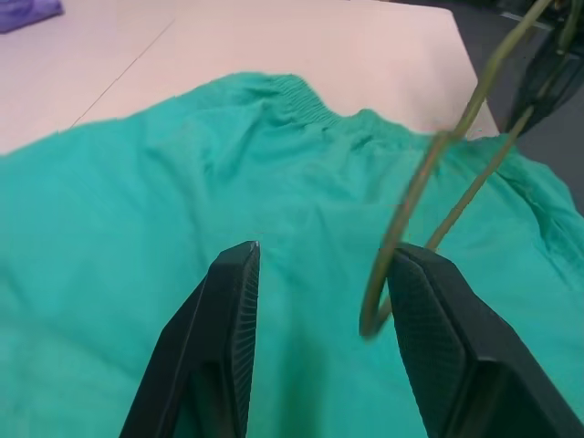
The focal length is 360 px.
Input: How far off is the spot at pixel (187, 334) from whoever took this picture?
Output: Roughly 7 cm.
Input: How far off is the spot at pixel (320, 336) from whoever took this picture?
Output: Roughly 18 cm.
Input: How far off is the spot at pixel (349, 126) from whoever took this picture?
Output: Roughly 30 cm.
